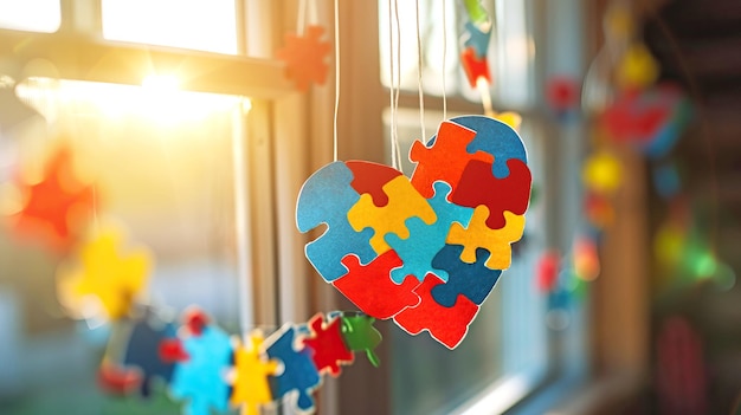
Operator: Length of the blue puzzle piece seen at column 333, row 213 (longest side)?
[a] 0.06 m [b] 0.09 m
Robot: a
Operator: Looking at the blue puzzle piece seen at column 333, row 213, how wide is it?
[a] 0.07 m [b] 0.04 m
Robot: b
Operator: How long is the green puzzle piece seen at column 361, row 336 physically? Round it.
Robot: 0.04 m.
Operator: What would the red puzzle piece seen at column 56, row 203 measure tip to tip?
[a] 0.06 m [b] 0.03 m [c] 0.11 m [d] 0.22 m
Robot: a
